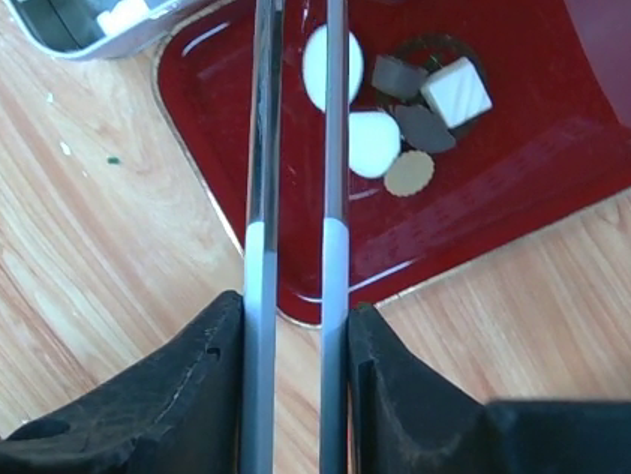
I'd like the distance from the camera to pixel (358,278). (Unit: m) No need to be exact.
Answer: 0.35 m
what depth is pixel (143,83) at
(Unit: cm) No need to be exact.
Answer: 32 cm
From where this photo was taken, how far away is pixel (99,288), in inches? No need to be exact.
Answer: 14 in
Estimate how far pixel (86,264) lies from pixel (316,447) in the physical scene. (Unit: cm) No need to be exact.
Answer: 17 cm
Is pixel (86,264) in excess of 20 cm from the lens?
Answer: yep
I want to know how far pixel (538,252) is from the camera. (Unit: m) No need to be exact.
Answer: 0.34 m
